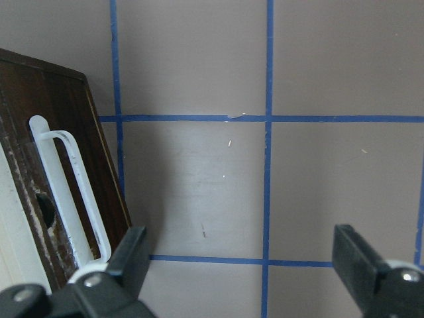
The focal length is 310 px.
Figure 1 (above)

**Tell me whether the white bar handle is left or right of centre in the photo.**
left

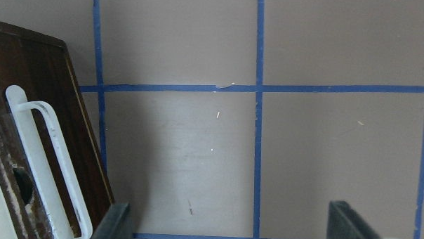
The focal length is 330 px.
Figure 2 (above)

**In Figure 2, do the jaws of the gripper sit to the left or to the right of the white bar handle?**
right

